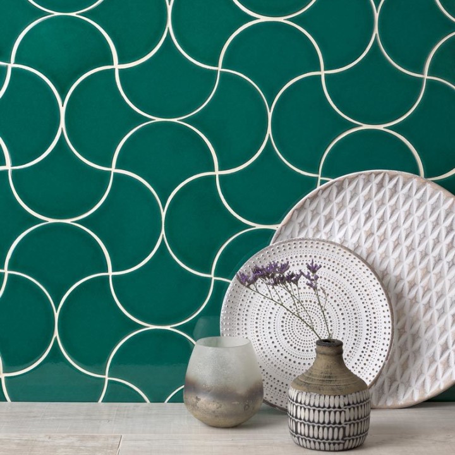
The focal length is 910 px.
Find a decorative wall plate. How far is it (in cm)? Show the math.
Location: (292, 335)
Endpoints: (221, 332), (388, 302)
Size in the image = √((388 − 221)² + (332 − 302)²) = 170 px
Actual size ≈ 20.9 cm
Distance = focal length × actual size ÷ size in the image = 910 × 20.9 ÷ 170 = 111.9 cm
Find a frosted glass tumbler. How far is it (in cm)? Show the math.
Location: (223, 382)
Endpoints: (222, 426), (224, 337)
Size in the image = √((224 − 222)² + (426 − 337)²) = 89 px
Actual size ≈ 10.4 cm
Distance = focal length × actual size ÷ size in the image = 910 × 10.4 ÷ 89 = 106.3 cm
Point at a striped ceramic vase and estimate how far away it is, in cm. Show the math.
Location: (328, 403)
Endpoints: (328, 340), (329, 450)
Size in the image = √((329 − 328)² + (450 − 340)²) = 110 px
Actual size ≈ 12.1 cm
Distance = focal length × actual size ÷ size in the image = 910 × 12.1 ÷ 110 = 100.1 cm
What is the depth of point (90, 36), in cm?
112.4
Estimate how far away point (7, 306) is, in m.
1.145
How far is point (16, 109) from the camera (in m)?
1.131
